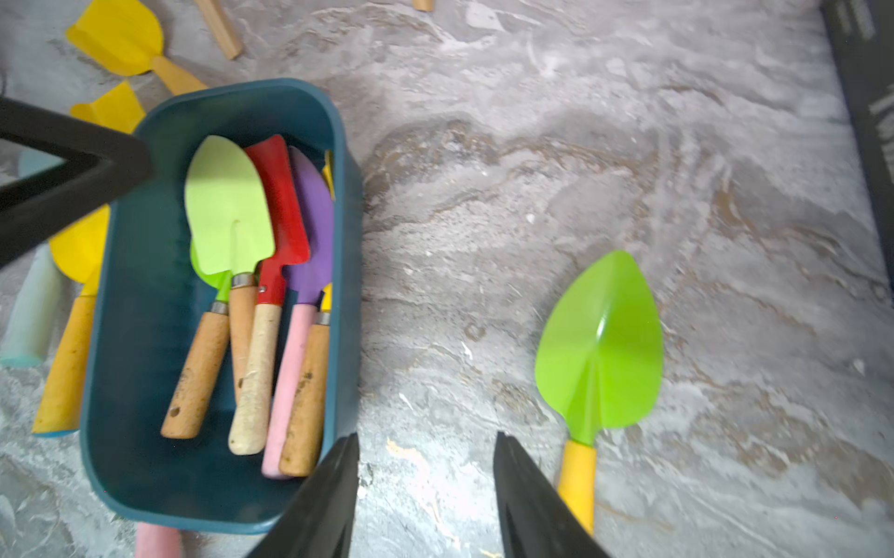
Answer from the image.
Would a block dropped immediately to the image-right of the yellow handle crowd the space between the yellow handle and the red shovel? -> no
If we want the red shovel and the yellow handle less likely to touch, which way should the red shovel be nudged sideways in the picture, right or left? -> left
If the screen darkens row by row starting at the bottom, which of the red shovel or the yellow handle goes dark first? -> the yellow handle
